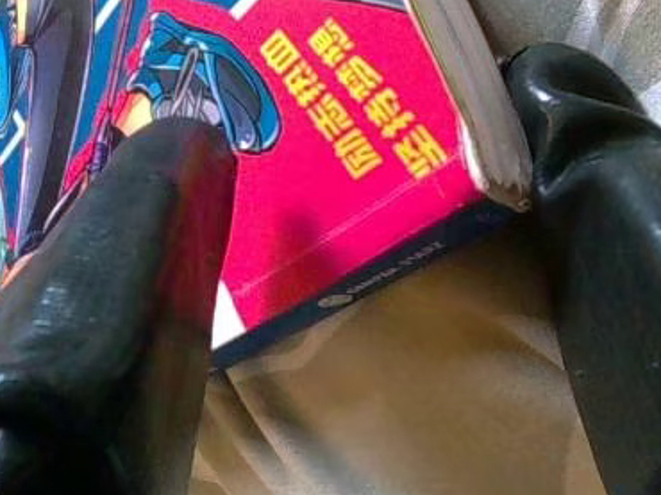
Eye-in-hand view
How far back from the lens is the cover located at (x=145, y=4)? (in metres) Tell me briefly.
Depth: 0.139 m.
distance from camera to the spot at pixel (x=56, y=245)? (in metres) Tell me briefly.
Its depth is about 0.066 m.
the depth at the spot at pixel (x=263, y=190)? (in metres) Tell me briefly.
Its depth is about 0.112 m.
